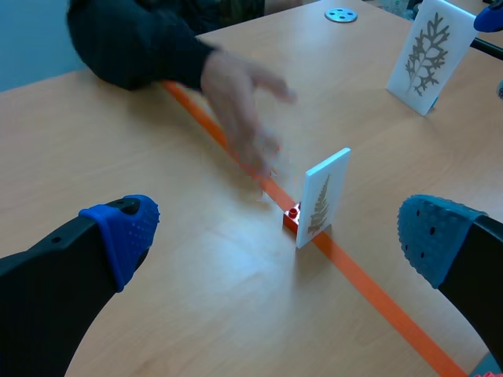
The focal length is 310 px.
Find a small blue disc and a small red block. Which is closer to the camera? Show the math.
Small blue disc: pixel (339, 14), depth ≈ 73.4 cm
Small red block: pixel (291, 217), depth ≈ 34.2 cm
Comparison: 34.2 < 73.4
Closer: small red block
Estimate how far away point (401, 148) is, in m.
0.447
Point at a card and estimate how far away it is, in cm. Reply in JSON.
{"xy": [324, 200], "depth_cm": 30.8}
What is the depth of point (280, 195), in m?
0.381
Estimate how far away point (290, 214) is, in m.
0.347
